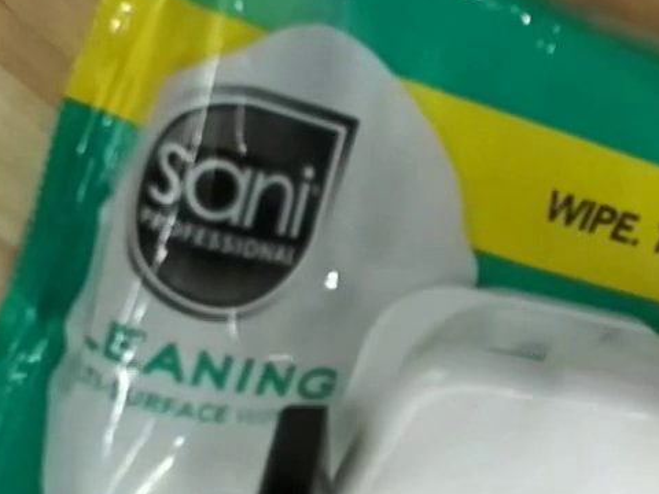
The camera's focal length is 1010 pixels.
<question>Find the real distance, not the image one, between the spot at x=453, y=151 and the spot at x=518, y=62. Use inches.</question>
<answer>0.6 inches.</answer>
<question>How far away from the viewer does the spot at x=453, y=151 sit?
[A] 10.6 inches [B] 3.4 inches [C] 6.0 inches [D] 18.6 inches</question>
<answer>C</answer>
<question>Distance between the spot at x=158, y=93 and the spot at x=103, y=59 please
Use inches.</question>
<answer>0.7 inches.</answer>
<question>Looking at this photo, what's the depth of the spot at x=3, y=486?
[A] 6.9 inches [B] 11.2 inches</question>
<answer>A</answer>
<question>Work out how far the spot at x=103, y=59 is from the camera's viewpoint.
[A] 6.4 inches [B] 4.3 inches</question>
<answer>A</answer>
<question>Measure how far the spot at x=451, y=384 and the spot at x=3, y=486 are from each other.
[A] 1.7 inches [B] 3.2 inches</question>
<answer>B</answer>
<question>Depth estimate for the spot at x=158, y=93, please.
[A] 6.0 inches [B] 2.9 inches</question>
<answer>A</answer>
<question>Range to the spot at x=415, y=271?
[A] 9.0 inches [B] 6.2 inches</question>
<answer>B</answer>
